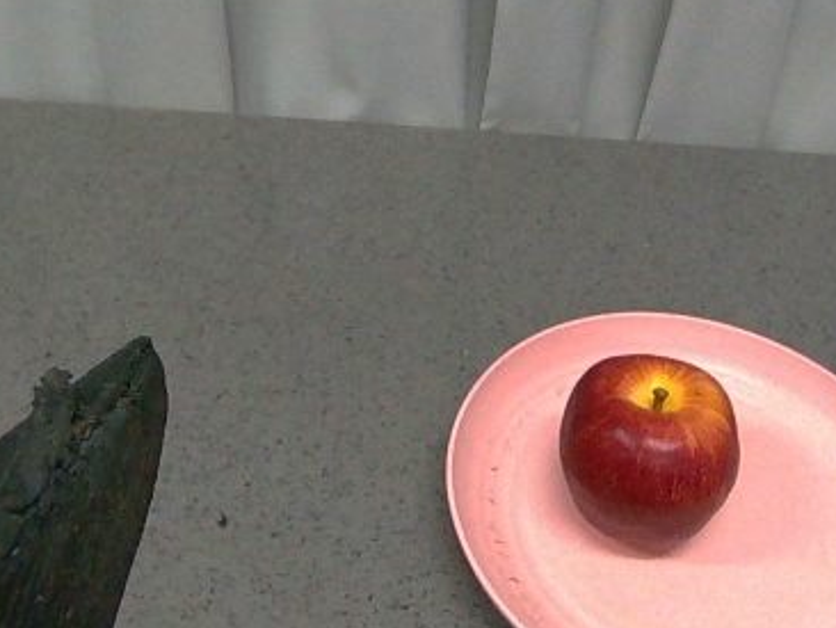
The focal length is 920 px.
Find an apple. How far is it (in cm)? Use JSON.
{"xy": [649, 432], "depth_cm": 37.6}
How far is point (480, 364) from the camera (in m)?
0.513
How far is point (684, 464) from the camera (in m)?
0.370
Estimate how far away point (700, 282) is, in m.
0.588
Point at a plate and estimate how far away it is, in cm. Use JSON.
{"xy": [802, 613], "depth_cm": 38.7}
